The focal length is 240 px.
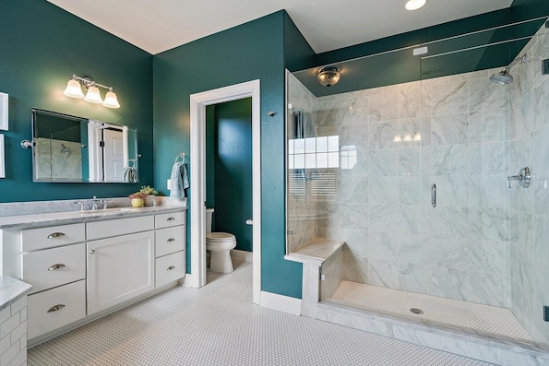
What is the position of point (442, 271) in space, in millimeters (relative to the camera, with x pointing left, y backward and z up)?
(-1628, -2299, -859)

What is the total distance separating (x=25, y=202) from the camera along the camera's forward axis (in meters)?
1.95

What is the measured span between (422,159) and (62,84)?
3444 mm

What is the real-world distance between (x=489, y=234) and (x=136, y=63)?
4006mm

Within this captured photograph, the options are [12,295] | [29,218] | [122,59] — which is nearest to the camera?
[12,295]

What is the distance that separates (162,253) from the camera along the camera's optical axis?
2.42 metres

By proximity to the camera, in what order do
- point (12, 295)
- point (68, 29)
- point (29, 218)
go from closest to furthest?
point (12, 295) → point (29, 218) → point (68, 29)

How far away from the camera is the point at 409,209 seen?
244 cm

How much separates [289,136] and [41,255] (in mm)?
1978

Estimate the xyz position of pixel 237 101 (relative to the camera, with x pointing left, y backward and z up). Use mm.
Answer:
(552, -3651, 1220)

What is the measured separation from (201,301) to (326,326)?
3.82ft

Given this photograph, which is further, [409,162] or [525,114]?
[409,162]

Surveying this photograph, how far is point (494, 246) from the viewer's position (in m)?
2.12

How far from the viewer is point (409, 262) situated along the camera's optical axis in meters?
2.44

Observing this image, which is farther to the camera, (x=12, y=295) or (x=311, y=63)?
(x=311, y=63)

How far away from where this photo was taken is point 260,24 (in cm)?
225

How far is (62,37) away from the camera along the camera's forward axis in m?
2.18

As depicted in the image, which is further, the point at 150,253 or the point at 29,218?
the point at 150,253

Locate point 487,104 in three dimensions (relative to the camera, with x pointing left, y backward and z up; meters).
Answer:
(-1.91, -2.12, 0.70)

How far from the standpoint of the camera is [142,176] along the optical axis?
9.21ft

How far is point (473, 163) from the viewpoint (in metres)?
2.19

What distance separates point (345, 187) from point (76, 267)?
250 centimetres

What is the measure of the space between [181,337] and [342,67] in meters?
2.76
